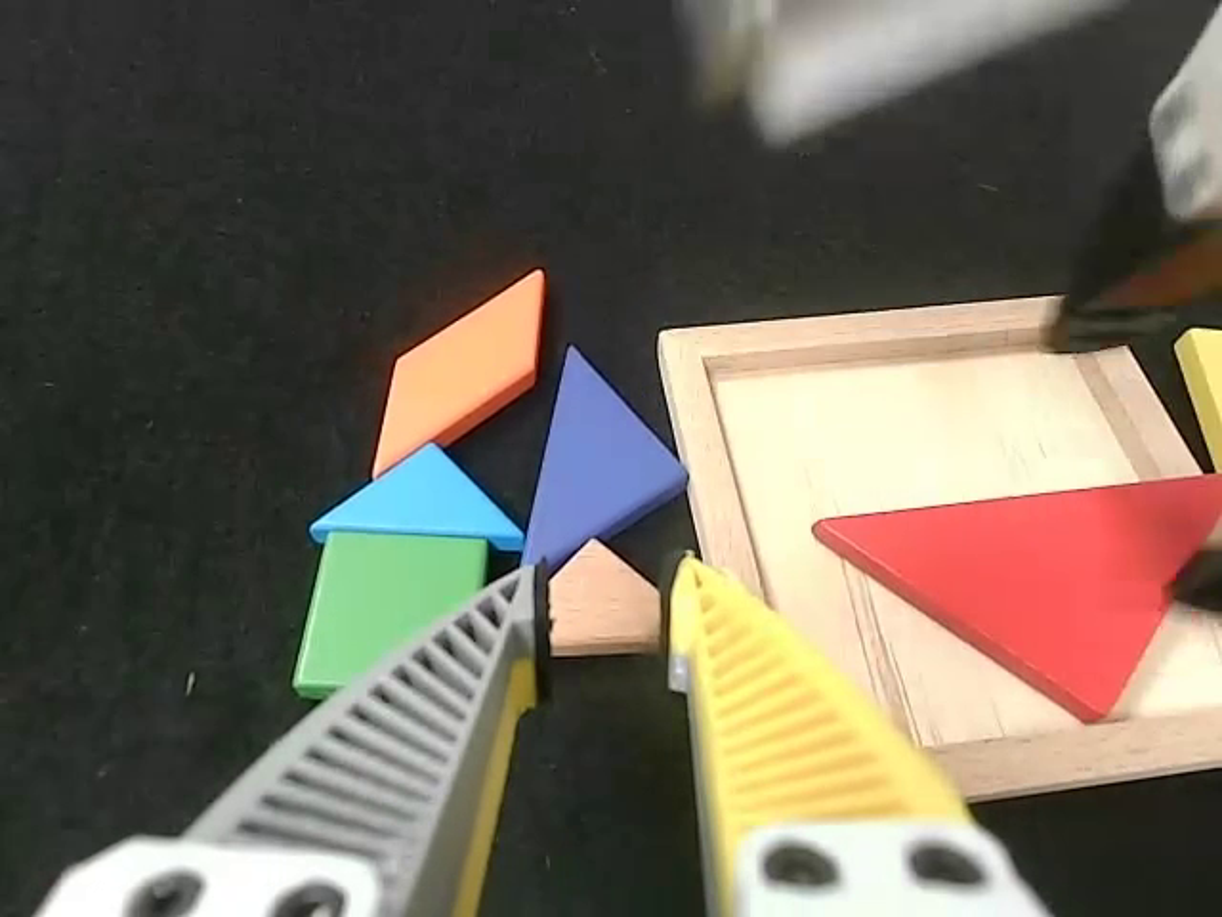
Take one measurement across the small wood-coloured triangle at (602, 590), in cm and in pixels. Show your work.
Real size ≈ 2.4 cm
Edge pixels: (601, 543), (605, 653)
Size in pixels = √((605 - 601)² + (653 - 543)²) = 110 px
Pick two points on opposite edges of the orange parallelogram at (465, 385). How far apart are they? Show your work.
Real size ≈ 2.6 cm
Edge pixels: (433, 335), (487, 419)
Size in pixels = √((487 - 433)² + (419 - 335)²) = 100 px
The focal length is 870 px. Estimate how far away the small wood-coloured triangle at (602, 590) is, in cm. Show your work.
Distance = focal length × real size / size in pixels = 870 × 2.4 / 110 = 19.0 cm
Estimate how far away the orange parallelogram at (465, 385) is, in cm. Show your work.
Distance = focal length × real size / size in pixels = 870 × 2.6 / 100 = 22.6 cm
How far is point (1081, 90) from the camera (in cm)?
28.2
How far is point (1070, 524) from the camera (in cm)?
19.7
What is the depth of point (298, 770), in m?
0.088
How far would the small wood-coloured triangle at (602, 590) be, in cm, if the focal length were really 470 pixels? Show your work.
Distance = focal length × real size / size in pixels = 470 × 2.4 / 110 = 10.3 cm
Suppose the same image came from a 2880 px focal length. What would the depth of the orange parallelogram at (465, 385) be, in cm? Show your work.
Distance = focal length × real size / size in pixels = 2880 × 2.6 / 100 = 74.9 cm
